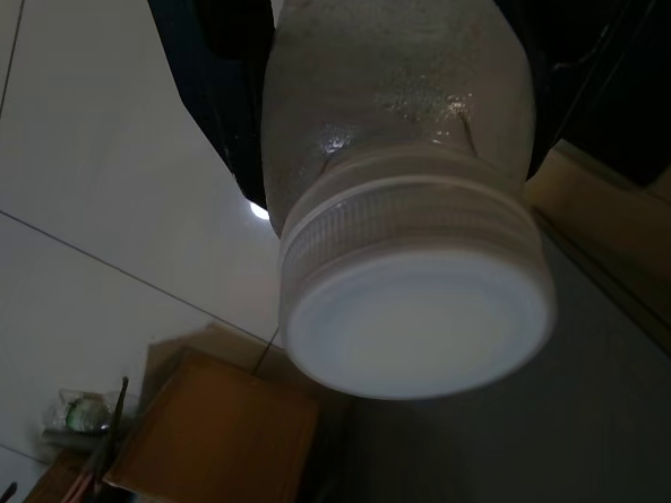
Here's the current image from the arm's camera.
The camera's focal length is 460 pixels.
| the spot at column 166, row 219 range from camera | 32.3 inches |
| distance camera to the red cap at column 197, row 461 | not in view |
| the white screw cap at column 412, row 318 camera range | 2.5 inches |
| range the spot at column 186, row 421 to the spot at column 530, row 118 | 34.0 inches |
